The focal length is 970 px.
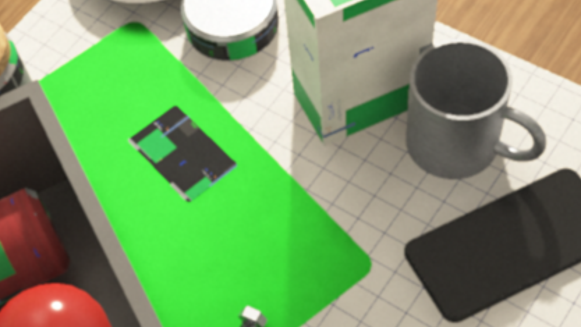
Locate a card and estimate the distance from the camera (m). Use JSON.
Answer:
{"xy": [183, 153], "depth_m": 0.811}

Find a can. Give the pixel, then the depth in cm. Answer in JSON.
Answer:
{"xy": [230, 14], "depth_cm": 84.3}

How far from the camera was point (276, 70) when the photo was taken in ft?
2.794

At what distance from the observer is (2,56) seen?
703 millimetres

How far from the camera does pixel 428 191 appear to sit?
2.553 ft

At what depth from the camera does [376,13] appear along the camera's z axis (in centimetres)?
69.4

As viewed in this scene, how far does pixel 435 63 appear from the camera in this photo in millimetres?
764

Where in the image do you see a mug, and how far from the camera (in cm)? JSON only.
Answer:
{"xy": [463, 92], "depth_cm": 80.0}

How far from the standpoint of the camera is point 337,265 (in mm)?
749

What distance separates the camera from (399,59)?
75.2 cm
